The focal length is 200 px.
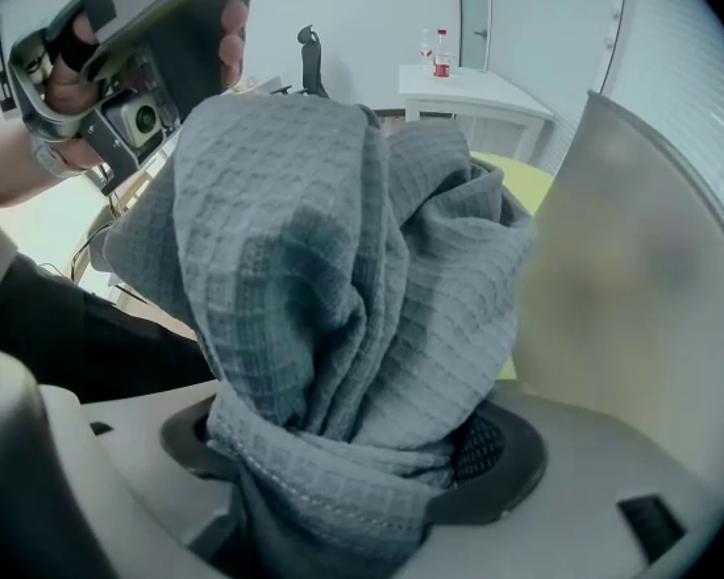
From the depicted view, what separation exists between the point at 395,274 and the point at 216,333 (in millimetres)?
76

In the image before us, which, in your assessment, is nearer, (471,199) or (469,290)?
(469,290)

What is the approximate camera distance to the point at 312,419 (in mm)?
75

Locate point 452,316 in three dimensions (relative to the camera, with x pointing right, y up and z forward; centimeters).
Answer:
(4.0, -1.2, 8.5)

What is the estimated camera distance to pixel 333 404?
0.08 m

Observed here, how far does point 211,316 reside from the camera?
0.182ft

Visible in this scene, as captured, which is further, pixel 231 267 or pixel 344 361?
pixel 344 361

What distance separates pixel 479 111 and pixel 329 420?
3.124 feet

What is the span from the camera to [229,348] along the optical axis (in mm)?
59

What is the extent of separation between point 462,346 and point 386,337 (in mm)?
33

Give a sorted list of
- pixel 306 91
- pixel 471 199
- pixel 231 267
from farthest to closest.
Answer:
pixel 306 91
pixel 471 199
pixel 231 267

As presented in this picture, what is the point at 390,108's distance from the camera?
1.90 meters

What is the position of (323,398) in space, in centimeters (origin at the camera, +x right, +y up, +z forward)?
(-1.5, -4.4, 7.5)

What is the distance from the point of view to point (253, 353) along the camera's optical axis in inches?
2.40

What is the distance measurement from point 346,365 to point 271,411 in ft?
0.12

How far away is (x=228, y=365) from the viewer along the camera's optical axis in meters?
0.06

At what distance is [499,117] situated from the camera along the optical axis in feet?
1.74

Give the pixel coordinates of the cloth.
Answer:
(344, 269)
